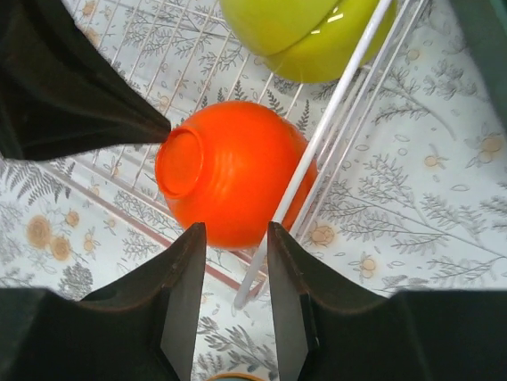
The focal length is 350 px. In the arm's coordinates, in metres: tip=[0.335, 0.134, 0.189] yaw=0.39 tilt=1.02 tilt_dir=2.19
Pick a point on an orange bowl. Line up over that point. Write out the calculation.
Orange bowl: pixel (225, 165)
Going straight down, the gripper lands at: (305, 225)
Gap right in the image: about -0.028 m
Gap up in the image: about 0.037 m
Image right, in the arm's axes = (cos(yaw), sin(yaw)) = (cos(0.39), sin(0.39)) = (0.925, 0.380)
Image up, in the arm's axes = (-sin(yaw), cos(yaw)) = (-0.380, 0.925)
Move = gap right * image right + gap up * image up = -0.028 * (0.925, 0.380) + 0.037 * (-0.380, 0.925) = (-0.040, 0.024) m
Target = tip + move = (0.335, 0.134) + (-0.040, 0.024) = (0.295, 0.158) m
Distance to move = sqrt((-0.040)^2 + 0.024^2) = 0.047 m
Lined up before moving (within 0.02 m)? 0.047 >= 0.02, so no
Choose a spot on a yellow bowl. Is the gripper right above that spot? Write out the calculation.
Yellow bowl: pixel (271, 4)
Going straight down, the gripper lands at: (305, 225)
Gap right in the image: about 0.002 m
Gap up in the image: about 0.136 m
Image right, in the arm's axes = (cos(yaw), sin(yaw)) = (cos(0.39), sin(0.39)) = (0.925, 0.380)
Image up, in the arm's axes = (-sin(yaw), cos(yaw)) = (-0.380, 0.925)
Move = gap right * image right + gap up * image up = 0.002 * (0.925, 0.380) + 0.136 * (-0.380, 0.925) = (-0.050, 0.127) m
Target = tip + move = (0.335, 0.134) + (-0.050, 0.127) = (0.285, 0.261) m
Distance to move = sqrt((-0.050)^2 + 0.127^2) = 0.136 m
Lined up (within 0.02 m)? 0.136 >= 0.02, so no
